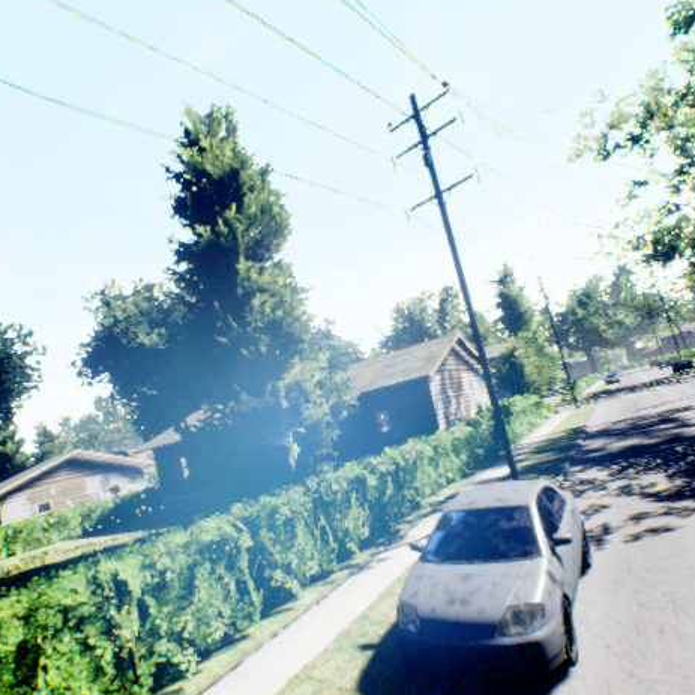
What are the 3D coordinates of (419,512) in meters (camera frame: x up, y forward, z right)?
(-5.21, 14.90, 2.22)

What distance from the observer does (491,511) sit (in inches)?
272

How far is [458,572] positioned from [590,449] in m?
16.4

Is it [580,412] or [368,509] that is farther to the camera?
[580,412]

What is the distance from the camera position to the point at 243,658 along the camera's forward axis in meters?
6.94

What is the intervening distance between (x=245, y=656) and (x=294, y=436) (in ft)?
45.6

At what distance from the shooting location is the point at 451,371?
86.0ft

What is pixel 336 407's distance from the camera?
22070 mm

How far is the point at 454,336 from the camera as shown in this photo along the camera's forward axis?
26.6m

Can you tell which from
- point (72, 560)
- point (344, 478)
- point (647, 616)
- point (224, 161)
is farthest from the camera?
point (224, 161)

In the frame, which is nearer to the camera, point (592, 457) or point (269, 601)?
point (269, 601)

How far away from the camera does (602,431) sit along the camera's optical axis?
24565mm

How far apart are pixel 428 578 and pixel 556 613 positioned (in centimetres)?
148

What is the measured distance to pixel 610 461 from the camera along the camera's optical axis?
54.2 feet

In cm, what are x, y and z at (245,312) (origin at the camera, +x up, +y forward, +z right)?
(163, 2356, -509)

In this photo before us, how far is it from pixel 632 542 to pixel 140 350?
139 feet

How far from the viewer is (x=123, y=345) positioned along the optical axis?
145 ft

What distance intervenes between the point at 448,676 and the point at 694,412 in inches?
973

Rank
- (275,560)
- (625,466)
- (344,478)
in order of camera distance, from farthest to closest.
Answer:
1. (625,466)
2. (344,478)
3. (275,560)

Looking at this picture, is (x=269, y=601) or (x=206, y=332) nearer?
(x=269, y=601)

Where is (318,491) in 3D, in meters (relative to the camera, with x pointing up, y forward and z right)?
(-3.34, 10.84, -0.68)

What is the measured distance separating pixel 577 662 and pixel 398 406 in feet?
59.2

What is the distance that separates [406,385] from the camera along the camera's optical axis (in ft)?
76.3
